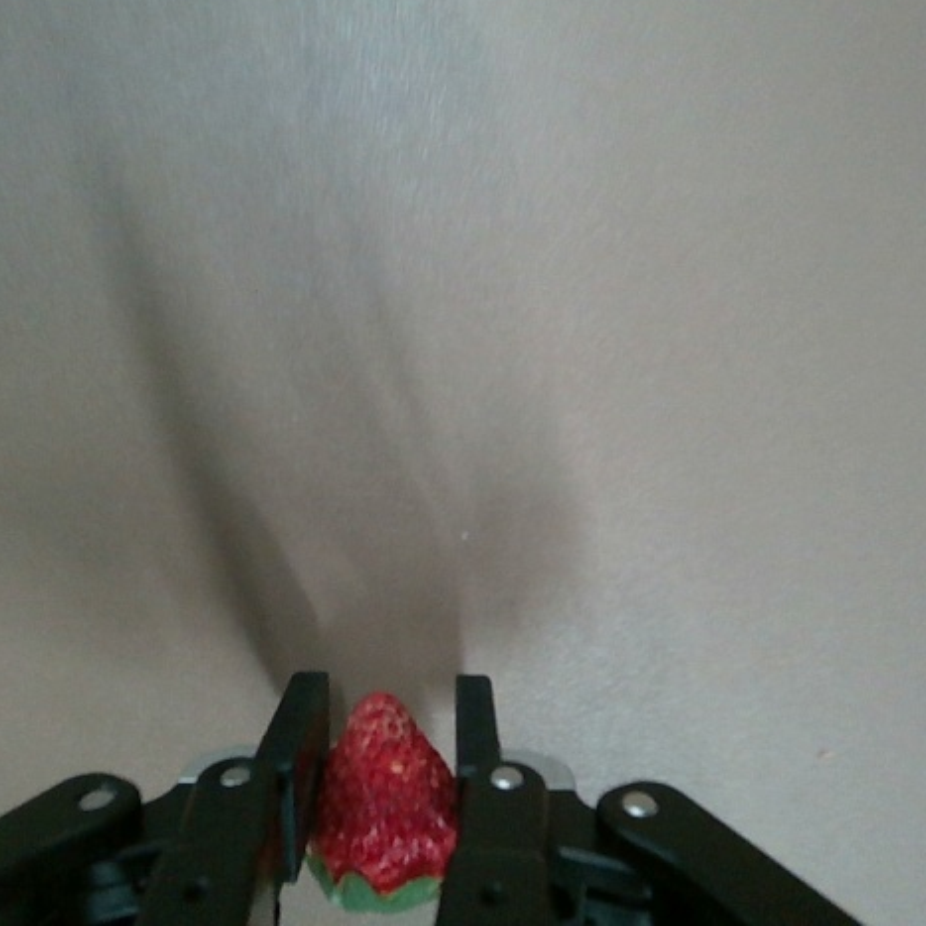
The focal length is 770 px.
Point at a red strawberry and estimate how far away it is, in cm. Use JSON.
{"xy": [385, 827], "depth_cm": 13.3}
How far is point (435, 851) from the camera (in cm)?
13.4
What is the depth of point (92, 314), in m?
0.16
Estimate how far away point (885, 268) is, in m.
0.16
